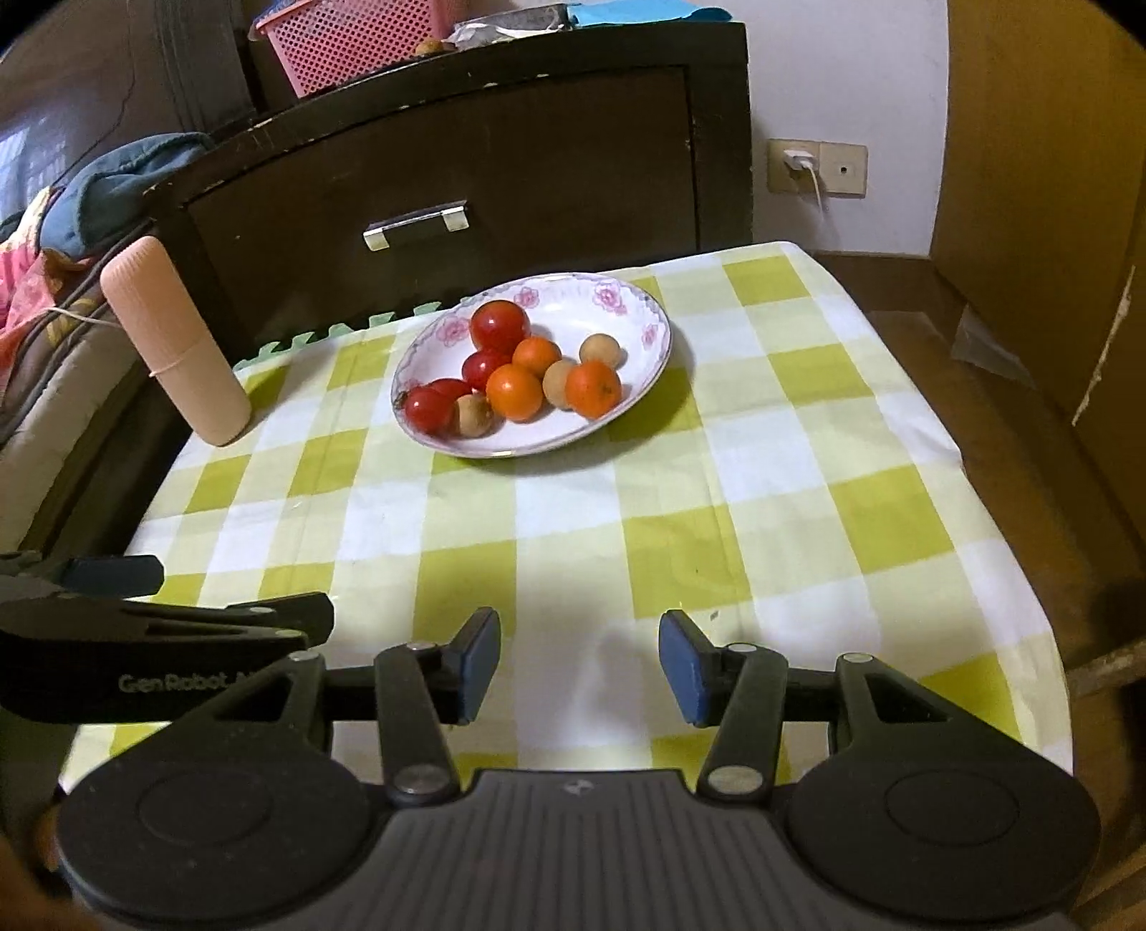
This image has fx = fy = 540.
Q: need width of the orange at (515, 395)
A: Roughly 36mm.
Q: Can you tell how far the plate is from the camera?
A: Roughly 379mm.
Q: What's the distance to the orange at (515, 395) from the camera position?
A: Roughly 309mm.
